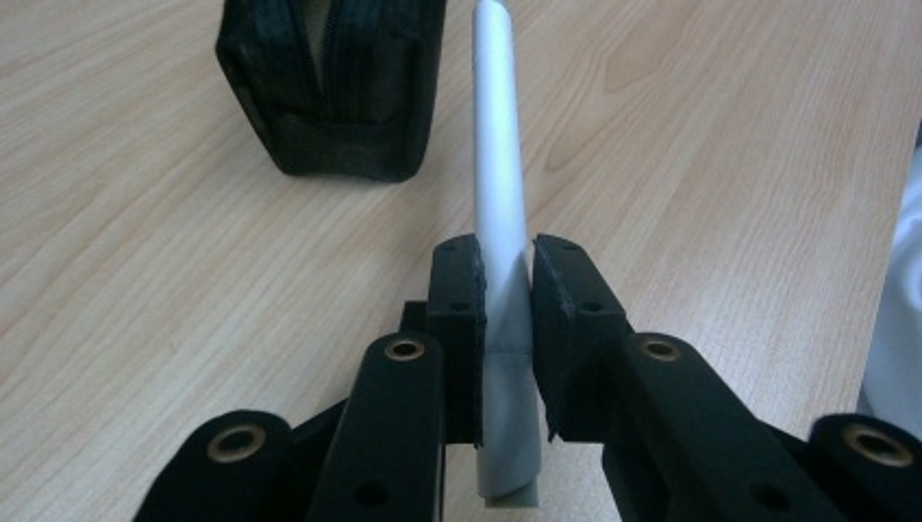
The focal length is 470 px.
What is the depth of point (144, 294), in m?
0.155
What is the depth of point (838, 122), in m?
0.212
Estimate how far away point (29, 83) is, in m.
0.203
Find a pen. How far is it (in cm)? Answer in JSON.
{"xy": [499, 164], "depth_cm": 12.1}
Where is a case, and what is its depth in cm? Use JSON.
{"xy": [333, 85], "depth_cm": 14.2}
